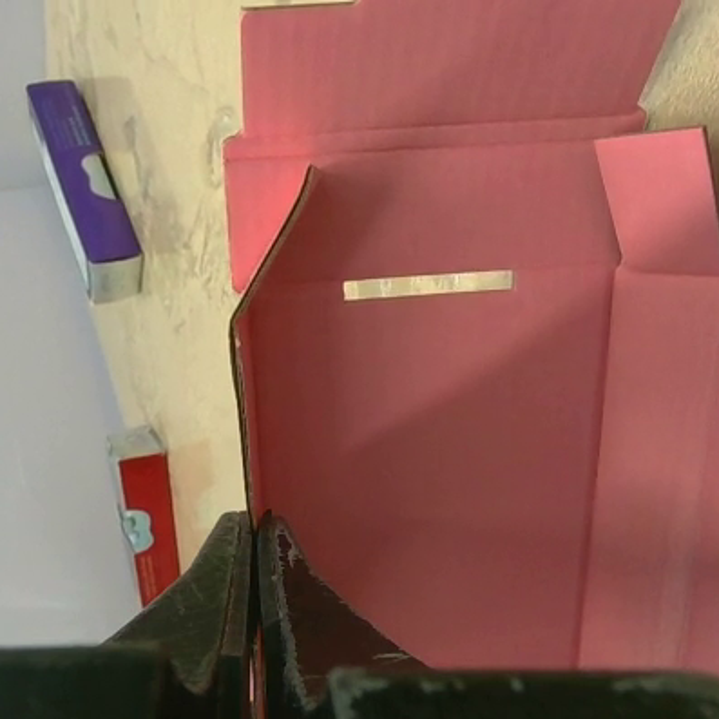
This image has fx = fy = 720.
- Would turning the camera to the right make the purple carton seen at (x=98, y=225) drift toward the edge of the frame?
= yes
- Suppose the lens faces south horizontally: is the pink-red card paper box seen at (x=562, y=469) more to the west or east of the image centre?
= west
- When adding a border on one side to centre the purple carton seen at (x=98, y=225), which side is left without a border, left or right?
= right
